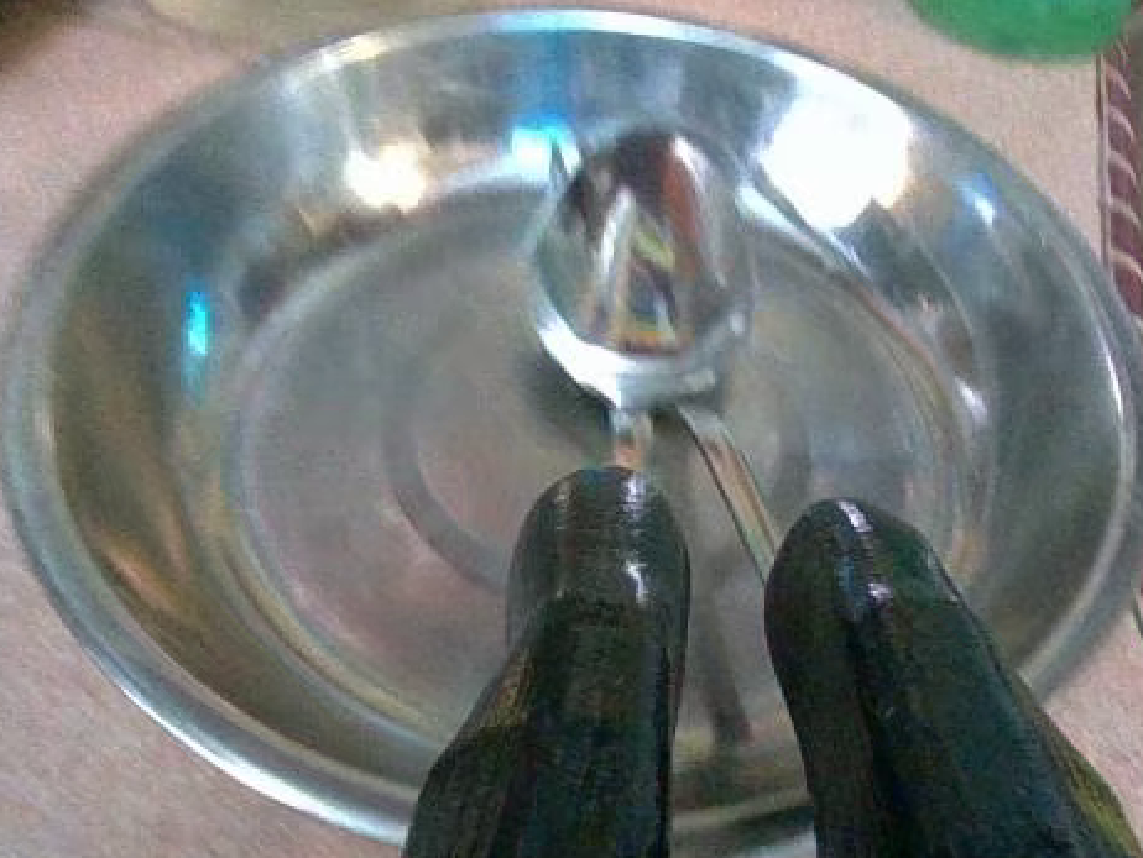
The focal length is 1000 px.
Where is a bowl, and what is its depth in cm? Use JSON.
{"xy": [290, 416], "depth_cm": 16.9}
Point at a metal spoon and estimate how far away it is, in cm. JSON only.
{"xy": [674, 310], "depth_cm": 17.3}
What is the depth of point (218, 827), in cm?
12.8
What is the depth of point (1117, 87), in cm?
25.6
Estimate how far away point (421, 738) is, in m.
0.137
